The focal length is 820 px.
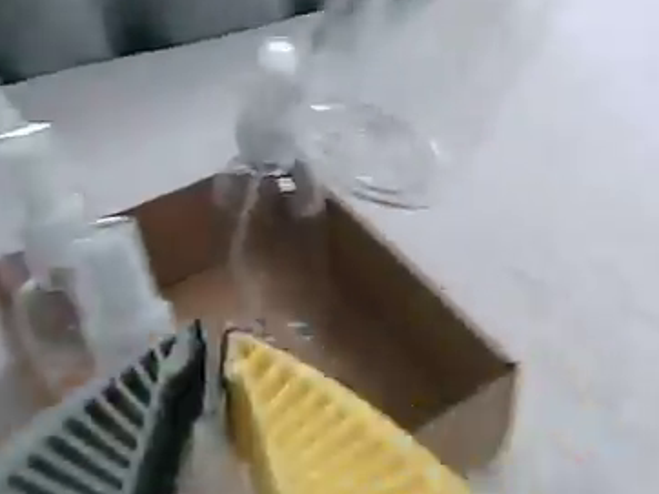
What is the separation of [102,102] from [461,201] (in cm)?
24.4

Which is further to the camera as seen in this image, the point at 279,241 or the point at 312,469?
the point at 279,241

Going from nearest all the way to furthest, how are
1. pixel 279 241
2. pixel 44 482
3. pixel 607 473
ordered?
pixel 44 482, pixel 607 473, pixel 279 241

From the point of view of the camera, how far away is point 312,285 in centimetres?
40.9

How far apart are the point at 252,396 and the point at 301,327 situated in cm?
27.5

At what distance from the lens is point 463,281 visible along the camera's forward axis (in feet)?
1.281

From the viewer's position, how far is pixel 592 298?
37.5cm

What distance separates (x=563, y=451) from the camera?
1.063ft

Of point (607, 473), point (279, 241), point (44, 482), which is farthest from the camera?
point (279, 241)

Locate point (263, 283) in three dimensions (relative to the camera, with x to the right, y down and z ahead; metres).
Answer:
(-0.033, 0.018, 0.413)

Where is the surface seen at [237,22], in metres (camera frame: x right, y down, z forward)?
(-0.065, -0.160, 0.575)

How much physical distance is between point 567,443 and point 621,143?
0.191 m

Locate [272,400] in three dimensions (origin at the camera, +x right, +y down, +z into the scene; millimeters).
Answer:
(-8, 21, 116)

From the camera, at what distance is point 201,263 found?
418mm

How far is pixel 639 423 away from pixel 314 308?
0.146 m

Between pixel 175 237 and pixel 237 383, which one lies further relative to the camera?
pixel 175 237

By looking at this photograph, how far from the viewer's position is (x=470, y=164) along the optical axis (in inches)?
17.64

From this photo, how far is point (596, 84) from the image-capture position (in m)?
0.487

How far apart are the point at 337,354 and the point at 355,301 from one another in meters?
0.029

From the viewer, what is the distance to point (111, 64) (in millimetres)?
560

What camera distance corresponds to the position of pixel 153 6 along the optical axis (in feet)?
1.795

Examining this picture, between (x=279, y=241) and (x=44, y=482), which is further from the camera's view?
(x=279, y=241)

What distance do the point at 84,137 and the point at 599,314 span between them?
1.019ft
